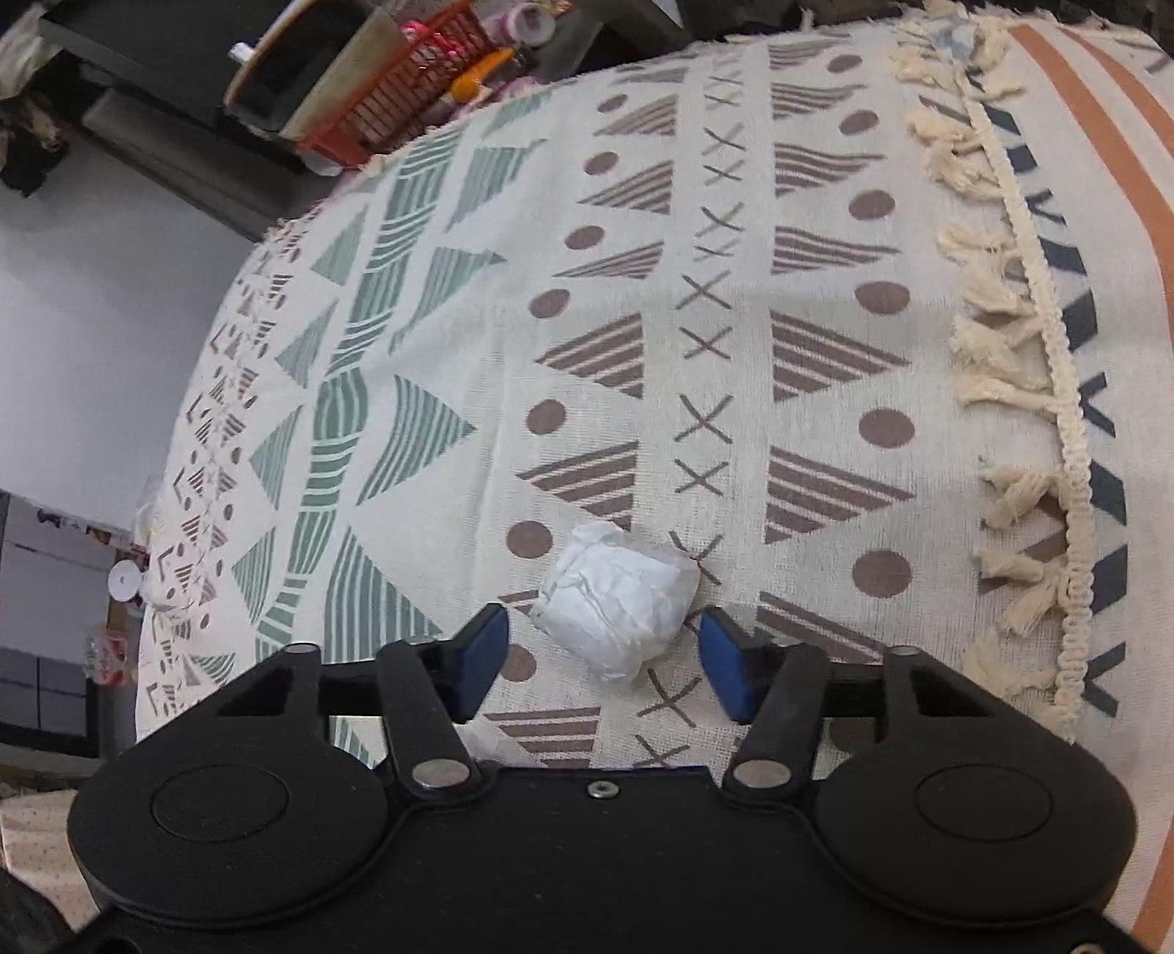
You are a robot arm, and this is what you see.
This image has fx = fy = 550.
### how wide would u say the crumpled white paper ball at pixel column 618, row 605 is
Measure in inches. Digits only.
1.6

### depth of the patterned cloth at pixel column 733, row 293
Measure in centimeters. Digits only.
17.7

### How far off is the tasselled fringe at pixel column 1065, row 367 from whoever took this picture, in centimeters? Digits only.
11.7

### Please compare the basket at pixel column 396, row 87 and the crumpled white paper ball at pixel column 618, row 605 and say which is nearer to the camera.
crumpled white paper ball

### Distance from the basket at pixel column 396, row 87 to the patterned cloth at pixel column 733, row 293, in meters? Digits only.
0.379

